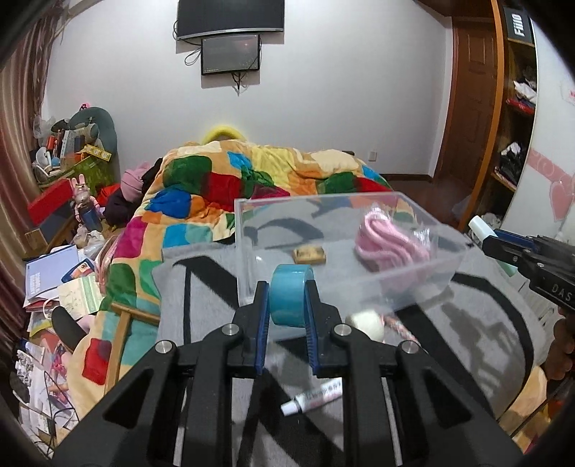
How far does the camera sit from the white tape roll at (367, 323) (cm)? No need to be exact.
17 centimeters
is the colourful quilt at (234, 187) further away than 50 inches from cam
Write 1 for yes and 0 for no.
0
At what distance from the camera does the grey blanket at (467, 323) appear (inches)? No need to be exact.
7 inches
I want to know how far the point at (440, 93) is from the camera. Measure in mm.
1534 millimeters
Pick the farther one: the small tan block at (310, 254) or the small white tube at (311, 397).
the small tan block
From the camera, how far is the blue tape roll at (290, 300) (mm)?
116 millimeters
